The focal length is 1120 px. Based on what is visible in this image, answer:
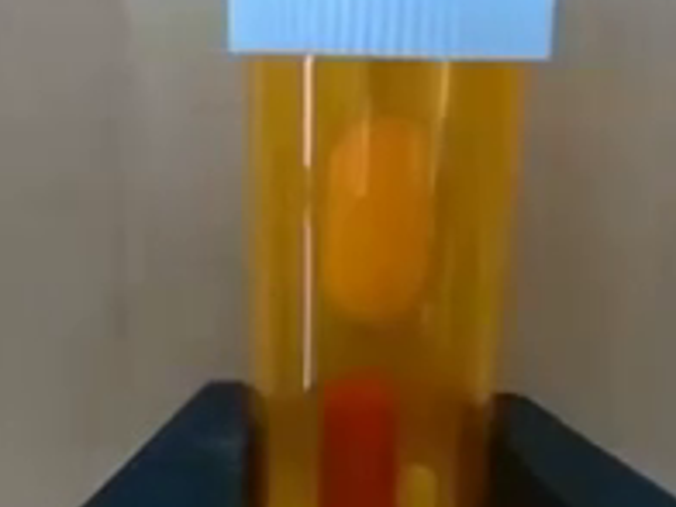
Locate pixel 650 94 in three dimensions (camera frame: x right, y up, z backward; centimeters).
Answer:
(3.0, 1.5, -10.8)

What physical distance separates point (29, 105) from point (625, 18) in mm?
60

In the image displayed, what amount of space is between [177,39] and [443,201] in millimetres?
35

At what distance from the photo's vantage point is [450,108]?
0.093 metres

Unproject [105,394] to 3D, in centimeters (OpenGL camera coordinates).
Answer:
(-2.5, -1.5, -11.9)

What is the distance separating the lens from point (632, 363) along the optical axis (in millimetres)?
112

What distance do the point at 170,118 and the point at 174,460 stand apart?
0.041 meters

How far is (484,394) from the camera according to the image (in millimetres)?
100

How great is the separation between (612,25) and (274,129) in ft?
0.116

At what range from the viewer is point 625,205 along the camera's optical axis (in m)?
0.110

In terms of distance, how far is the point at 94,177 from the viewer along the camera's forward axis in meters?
0.115

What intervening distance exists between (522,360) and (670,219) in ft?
0.065

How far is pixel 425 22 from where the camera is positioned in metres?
0.089

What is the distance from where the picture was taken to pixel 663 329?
0.111 meters

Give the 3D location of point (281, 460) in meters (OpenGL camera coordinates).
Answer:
(-0.005, -0.018, -0.098)

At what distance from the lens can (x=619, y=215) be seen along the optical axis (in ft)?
0.361

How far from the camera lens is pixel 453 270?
0.312ft
